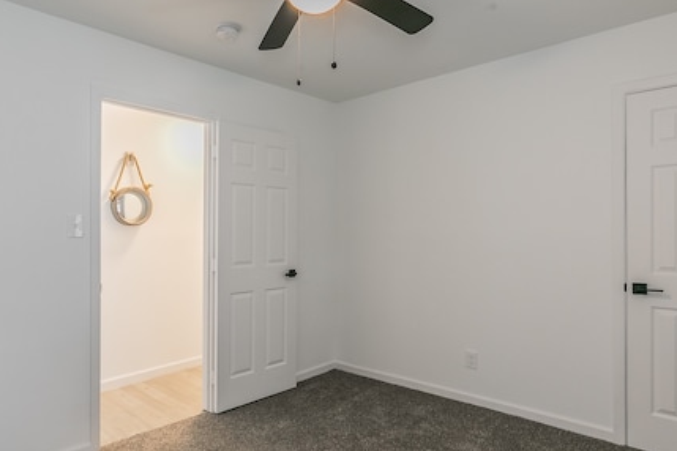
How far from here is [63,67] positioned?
243cm

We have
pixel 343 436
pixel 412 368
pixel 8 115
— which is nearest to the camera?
pixel 8 115

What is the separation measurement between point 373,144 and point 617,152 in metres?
1.76

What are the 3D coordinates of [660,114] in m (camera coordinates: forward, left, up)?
(2.79, -1.78, 0.62)

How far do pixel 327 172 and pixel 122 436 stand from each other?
2621 millimetres

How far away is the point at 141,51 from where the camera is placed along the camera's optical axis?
2778mm

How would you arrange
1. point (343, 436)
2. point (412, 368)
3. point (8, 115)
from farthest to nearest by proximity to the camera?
point (412, 368) > point (343, 436) > point (8, 115)

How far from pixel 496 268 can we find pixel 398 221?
861 mm

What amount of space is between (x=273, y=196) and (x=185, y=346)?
179cm

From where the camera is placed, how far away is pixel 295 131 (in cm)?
387

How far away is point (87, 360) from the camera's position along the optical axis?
8.15 feet

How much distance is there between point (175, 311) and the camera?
4184 millimetres

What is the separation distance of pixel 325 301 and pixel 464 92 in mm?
2052

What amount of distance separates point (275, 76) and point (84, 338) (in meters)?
2.24

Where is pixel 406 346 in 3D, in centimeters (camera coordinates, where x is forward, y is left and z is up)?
(379, -53, -98)

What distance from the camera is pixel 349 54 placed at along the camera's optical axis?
3.08 meters

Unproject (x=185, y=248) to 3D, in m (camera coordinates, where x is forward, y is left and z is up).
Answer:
(4.30, 1.48, -0.22)

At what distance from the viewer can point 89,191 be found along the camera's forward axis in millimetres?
2508

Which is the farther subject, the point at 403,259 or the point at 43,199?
the point at 403,259

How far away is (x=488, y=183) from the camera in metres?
3.40

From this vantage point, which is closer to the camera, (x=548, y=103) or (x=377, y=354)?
(x=548, y=103)

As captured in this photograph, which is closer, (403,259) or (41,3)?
(41,3)

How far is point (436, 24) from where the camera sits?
2.71m
